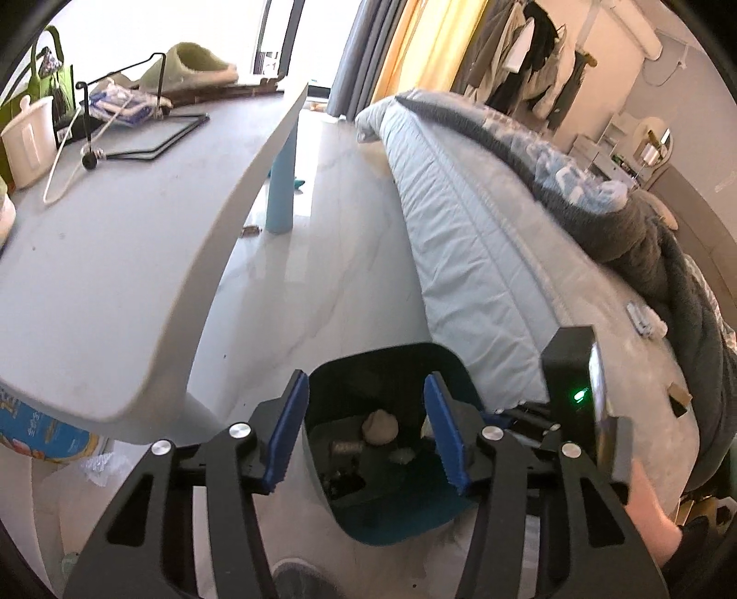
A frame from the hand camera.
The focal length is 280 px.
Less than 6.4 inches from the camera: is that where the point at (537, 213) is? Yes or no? No
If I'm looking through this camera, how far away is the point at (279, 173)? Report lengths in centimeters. 66.7 centimeters
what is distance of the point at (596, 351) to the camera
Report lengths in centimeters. 13.3 centimeters
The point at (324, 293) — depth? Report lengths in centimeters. 72.3 centimeters
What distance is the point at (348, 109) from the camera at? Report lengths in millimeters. 1468 millimeters
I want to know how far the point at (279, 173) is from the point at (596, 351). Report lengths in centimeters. 75.5 centimeters
